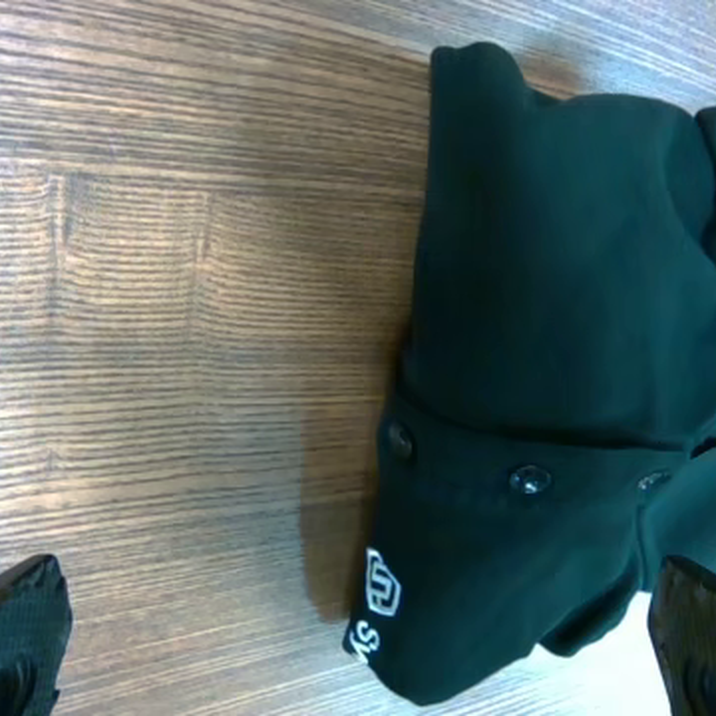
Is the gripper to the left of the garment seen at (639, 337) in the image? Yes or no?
Yes.
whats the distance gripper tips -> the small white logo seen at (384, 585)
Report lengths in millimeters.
Distance is 134 millimeters.
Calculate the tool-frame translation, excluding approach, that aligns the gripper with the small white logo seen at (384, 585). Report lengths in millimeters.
It's 7 millimeters right and 95 millimeters down in the gripper's frame.
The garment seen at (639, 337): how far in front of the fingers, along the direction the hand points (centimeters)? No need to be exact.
Approx. 8 centimeters.
